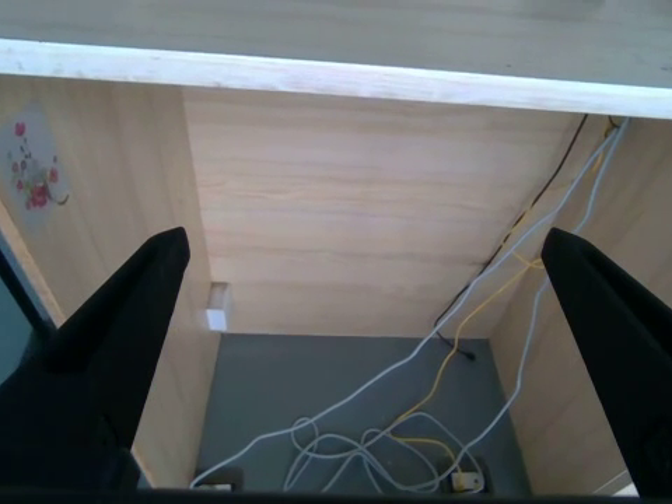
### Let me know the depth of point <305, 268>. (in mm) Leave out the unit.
1100

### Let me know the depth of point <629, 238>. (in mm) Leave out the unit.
805

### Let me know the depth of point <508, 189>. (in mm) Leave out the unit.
956

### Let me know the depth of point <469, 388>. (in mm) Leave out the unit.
1211

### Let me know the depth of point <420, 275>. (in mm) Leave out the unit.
1130

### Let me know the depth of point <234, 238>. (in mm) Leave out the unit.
1024

